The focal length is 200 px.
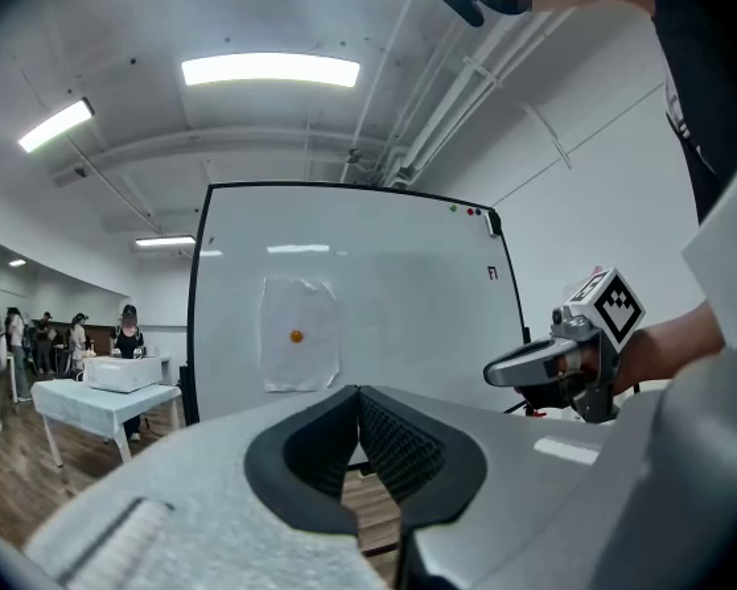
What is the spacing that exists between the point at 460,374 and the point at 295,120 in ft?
9.21

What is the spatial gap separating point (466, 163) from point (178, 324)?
15.392 ft

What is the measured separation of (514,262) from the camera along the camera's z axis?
4.642 ft

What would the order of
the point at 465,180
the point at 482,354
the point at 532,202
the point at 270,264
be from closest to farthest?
the point at 270,264 → the point at 482,354 → the point at 532,202 → the point at 465,180

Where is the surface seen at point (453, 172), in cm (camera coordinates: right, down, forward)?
(96.3, -136.2, 192.5)

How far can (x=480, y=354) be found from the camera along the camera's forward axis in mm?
658

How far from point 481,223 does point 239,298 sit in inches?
38.46

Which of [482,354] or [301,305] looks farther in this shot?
[482,354]

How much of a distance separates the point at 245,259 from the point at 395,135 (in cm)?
239.3

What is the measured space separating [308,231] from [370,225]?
20.5cm

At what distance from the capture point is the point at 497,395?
2.128ft

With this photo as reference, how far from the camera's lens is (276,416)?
0.213 feet

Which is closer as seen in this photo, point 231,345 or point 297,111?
point 231,345

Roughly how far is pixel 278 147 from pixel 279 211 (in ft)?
7.73

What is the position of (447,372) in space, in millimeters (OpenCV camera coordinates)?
(257, 254, 607)

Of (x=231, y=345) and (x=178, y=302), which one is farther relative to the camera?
(x=178, y=302)

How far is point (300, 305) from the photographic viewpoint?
1.727ft

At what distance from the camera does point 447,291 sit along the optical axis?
670 mm

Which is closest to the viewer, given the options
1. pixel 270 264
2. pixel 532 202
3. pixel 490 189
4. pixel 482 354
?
pixel 270 264

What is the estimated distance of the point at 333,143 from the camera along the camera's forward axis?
214.8 centimetres

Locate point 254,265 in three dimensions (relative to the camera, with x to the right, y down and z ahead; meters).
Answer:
(-0.324, -0.082, 0.511)

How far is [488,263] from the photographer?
762 millimetres

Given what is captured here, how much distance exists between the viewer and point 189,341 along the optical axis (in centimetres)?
42.1
